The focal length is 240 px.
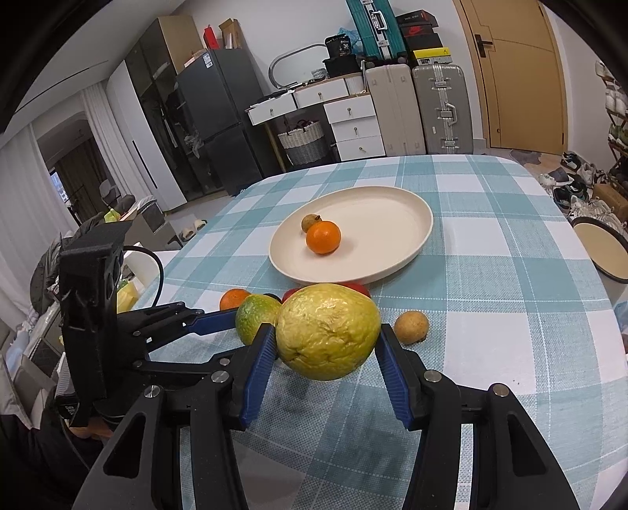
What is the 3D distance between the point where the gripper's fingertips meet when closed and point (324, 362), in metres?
0.039

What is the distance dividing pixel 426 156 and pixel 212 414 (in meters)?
0.557

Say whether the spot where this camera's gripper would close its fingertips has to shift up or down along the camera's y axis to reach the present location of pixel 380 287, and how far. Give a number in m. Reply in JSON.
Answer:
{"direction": "up", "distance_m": 0.021}

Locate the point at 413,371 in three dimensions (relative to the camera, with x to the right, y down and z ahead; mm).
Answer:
(31, 36, 77)

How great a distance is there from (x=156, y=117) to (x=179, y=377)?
11.852 feet

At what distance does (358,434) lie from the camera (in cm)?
13.2

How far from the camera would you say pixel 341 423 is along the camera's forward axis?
0.141 metres

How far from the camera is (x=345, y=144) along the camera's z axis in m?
1.715

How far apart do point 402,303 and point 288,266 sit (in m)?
0.137

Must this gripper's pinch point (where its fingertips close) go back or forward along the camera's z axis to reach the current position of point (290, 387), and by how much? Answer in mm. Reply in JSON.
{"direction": "forward", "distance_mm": 44}

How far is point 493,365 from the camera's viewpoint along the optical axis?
0.435 feet

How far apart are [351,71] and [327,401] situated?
198.0 cm

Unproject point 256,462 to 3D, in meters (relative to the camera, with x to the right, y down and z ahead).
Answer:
(-0.051, 0.139, 0.129)

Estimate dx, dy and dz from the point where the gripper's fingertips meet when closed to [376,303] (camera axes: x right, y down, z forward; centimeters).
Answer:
(4.5, -0.8, 8.3)

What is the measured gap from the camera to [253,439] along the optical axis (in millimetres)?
144

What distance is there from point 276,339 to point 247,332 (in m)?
0.080

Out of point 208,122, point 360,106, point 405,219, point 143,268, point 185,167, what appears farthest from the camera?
point 185,167

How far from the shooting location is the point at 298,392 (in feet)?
0.551

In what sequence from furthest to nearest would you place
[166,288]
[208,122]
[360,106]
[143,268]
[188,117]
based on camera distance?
[188,117] → [208,122] → [360,106] → [143,268] → [166,288]

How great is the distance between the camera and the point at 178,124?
7.079 feet

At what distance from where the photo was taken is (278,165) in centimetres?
227.6

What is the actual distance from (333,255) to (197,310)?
0.160m

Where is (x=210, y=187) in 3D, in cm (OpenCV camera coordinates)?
(-148.4, -108.3, 273.6)

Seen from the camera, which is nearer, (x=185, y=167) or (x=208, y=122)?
(x=208, y=122)

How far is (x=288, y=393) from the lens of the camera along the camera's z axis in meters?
0.169

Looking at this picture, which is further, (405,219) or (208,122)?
(208,122)

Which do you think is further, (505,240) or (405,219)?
(405,219)
